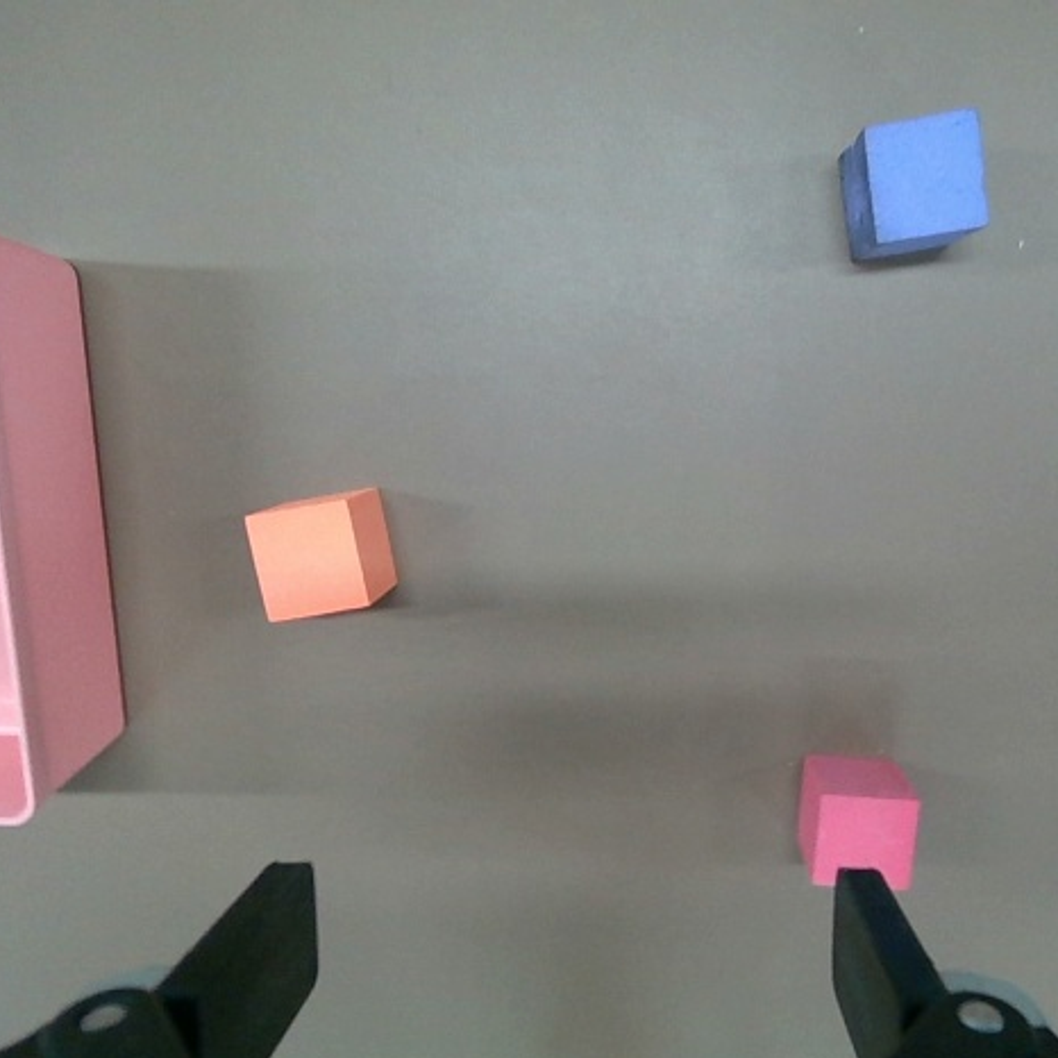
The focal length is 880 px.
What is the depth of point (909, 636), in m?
0.56
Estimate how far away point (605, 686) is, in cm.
56.7
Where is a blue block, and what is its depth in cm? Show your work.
Pixel: (911, 171)
Opposite edges: (903, 122), (925, 247)
Size in pixels = sqrt((925 - 903)^2 + (247 - 122)^2) = 127 px
True size ≈ 6.3 cm
Distance = focal length * true size / size in pixels = 880 * 6.3 / 127 = 43.7 cm
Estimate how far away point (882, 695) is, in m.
0.57
